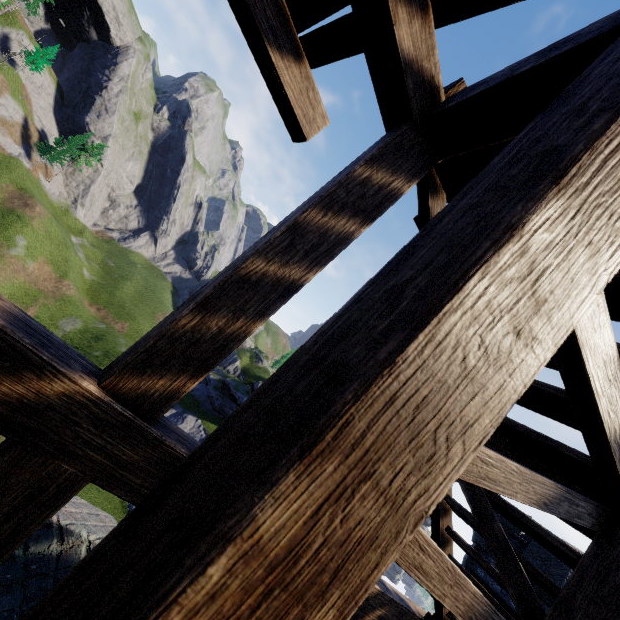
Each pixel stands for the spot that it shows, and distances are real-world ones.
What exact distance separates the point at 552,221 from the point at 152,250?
8602 cm

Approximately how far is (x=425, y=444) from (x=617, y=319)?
6.08ft

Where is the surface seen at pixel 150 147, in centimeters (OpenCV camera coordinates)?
(-3890, -3966, 7759)

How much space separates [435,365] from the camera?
22.6 inches

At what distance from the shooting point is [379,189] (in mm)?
2125

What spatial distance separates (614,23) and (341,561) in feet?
6.98

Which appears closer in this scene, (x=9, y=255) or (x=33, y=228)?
(x=9, y=255)

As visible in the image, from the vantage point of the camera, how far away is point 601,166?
70cm

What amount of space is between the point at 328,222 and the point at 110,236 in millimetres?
81923

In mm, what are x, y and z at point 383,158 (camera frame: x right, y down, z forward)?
(481, -995, 2097)

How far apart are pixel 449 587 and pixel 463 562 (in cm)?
1656

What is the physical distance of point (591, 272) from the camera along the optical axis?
0.75m

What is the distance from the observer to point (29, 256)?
4297cm

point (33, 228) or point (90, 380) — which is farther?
point (33, 228)

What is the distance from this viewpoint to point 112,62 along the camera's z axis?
217 feet

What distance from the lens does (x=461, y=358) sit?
60 centimetres

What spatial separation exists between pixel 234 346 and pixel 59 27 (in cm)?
9901

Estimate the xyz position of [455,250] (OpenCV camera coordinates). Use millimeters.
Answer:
(293, -120, 646)

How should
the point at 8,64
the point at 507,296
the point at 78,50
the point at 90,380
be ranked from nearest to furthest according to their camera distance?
1. the point at 507,296
2. the point at 90,380
3. the point at 8,64
4. the point at 78,50

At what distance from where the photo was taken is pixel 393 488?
0.58 metres

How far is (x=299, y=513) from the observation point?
1.62 ft

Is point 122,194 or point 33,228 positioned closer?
point 33,228

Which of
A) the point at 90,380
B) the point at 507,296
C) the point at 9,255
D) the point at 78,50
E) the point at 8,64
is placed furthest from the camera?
the point at 78,50
